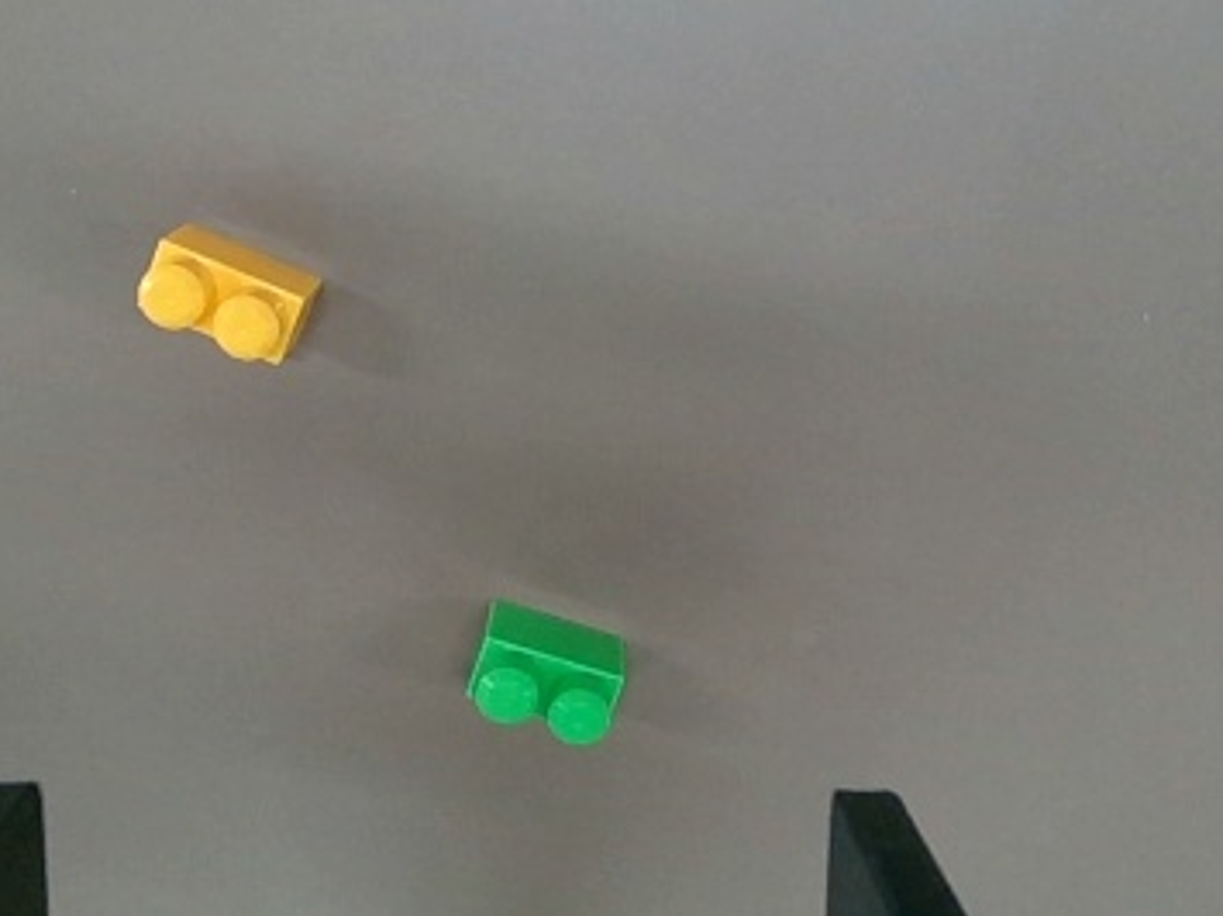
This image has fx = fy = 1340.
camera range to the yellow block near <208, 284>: 0.532 meters
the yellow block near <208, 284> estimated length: 0.063 meters
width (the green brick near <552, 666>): 0.063 meters
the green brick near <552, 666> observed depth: 0.571 meters
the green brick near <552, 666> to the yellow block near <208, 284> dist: 0.217 meters
